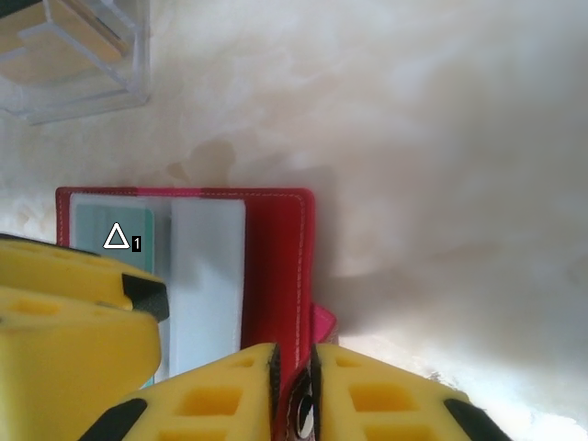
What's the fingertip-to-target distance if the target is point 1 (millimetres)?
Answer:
~122 millimeters
